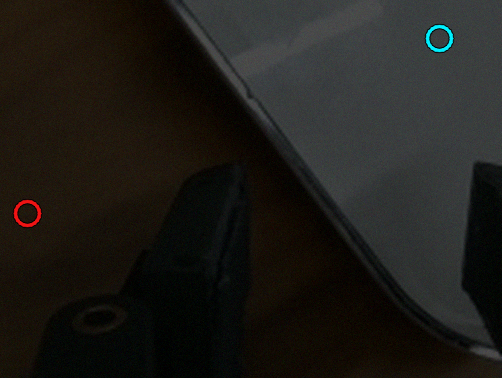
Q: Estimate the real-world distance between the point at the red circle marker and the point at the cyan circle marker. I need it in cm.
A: 10.4 cm
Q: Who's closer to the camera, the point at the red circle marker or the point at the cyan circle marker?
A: The point at the red circle marker
